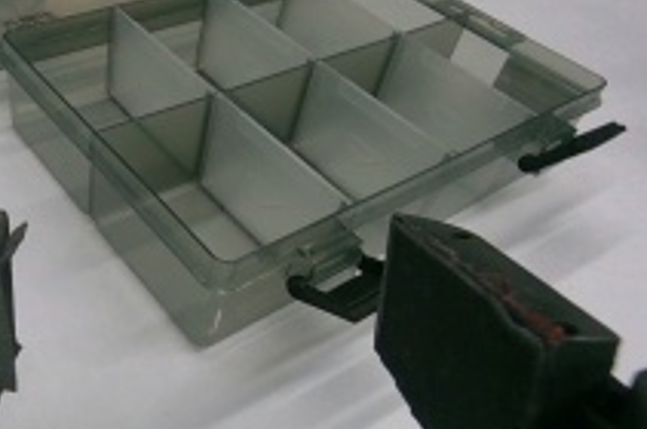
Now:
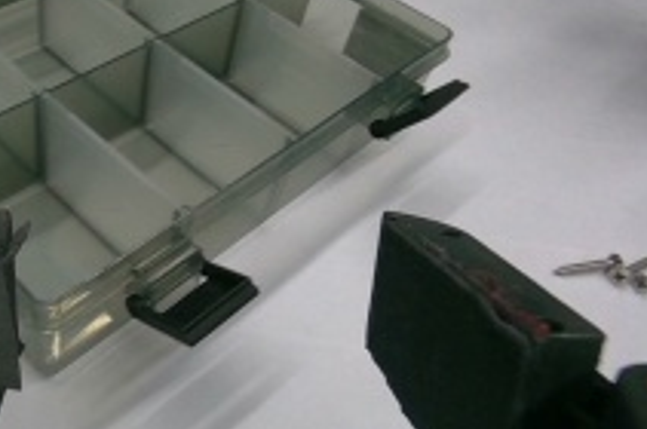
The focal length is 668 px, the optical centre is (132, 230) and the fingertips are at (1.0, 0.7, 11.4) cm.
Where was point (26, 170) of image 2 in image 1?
[181, 169]
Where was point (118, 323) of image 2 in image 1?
[278, 304]
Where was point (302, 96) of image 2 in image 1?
[448, 129]
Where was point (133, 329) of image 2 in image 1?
[293, 311]
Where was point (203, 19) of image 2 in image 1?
[361, 49]
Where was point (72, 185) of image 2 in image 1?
[227, 184]
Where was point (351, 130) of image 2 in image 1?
[499, 161]
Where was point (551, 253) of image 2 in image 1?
out of view
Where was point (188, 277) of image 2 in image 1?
[346, 267]
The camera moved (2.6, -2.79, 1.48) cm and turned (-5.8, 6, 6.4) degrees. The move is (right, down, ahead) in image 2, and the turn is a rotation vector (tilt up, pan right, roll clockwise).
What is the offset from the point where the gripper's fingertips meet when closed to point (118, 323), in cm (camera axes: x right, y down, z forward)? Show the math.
Same point in image 1: (278, 304)
Lens distortion: small
Corrected for the turn = (278, 304) rotated by (5.8, -6, -6.4) degrees = (209, 223)
Disparity in y = 223 − 323 = -100 px
Pixels from centre = 223 − 230 = -7 px
Depth = (focal length × move down − pixels from centre × move ahead) / disparity = (668 × (-2.79) − (-7) × 1.48) / (-100) = (-1863.72 − (-10.36)) / (-100) = -1853.36 / (-100) = 18.5 cm
Right of the camera = (x − centre x) × depth / focal length = (118 − 132) × 18.5 / 668 = -0.4 cm
Down from the camera = (y − centre y) × depth / focal length = (323 − 230) × 18.5 / 668 = 2.6 cm
Offset = (right, down, depth) − fingertips = (-0.4, 2.6, 18.5) − (1.0, 0.7, 11.4) = (-1.4, 1.9, 7.1) cm
Is that point where the fingertips would close? no
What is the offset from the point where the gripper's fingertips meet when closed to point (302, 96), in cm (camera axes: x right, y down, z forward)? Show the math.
Same point in image 1: (448, 129)
Lens distortion: small
Corrected for the turn = (448, 129) rotated by (5.8, -6, -6.4) degrees = (356, 34)
Disparity in y = 34 − 96 = -62 px
Pixels from centre = 34 − 230 = -196 px
Depth = (focal length × move down − pixels from centre × move ahead) / disparity = (668 × (-2.79) − (-196) × 1.48) / (-62) = (-1863.72 − (-290.08)) / (-62) = -1573.64 / (-62) = 25.4 cm
Right of the camera = (x − centre x) × depth / focal length = (302 − 132) × 25.4 / 668 = 6.5 cm
Down from the camera = (y − centre y) × depth / focal length = (96 − 230) × 25.4 / 668 = -5.1 cm
Offset = (right, down, depth) − fingertips = (6.5, -5.1, 25.4) − (1.0, 0.7, 11.4) = (5.5, -5.8, 14.0) cm
Is that point where the fingertips would close? no
